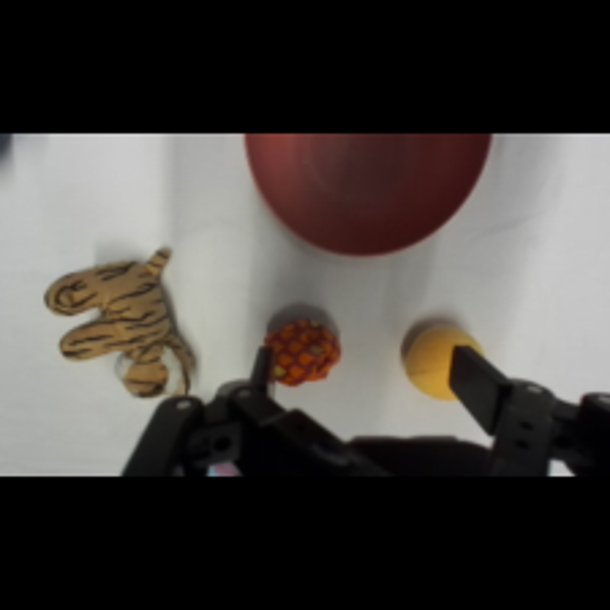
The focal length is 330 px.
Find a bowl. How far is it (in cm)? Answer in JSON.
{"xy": [368, 191], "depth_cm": 29.7}
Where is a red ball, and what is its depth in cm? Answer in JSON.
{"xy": [300, 347], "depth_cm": 28.9}
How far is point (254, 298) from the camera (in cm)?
32.5
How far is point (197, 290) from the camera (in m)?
0.323
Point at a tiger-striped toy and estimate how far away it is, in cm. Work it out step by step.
Location: (121, 322)
Endpoints: (104, 265), (135, 392)
Size in pixels = sqrt((135 - 104)^2 + (392 - 265)^2) = 131 px
Physical size ≈ 11.3 cm
Distance = focal length * physical size / size in pixels = 330 * 11.3 / 131 = 28.5 cm
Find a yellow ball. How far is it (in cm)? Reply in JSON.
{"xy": [434, 358], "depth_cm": 29.1}
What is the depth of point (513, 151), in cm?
29.1
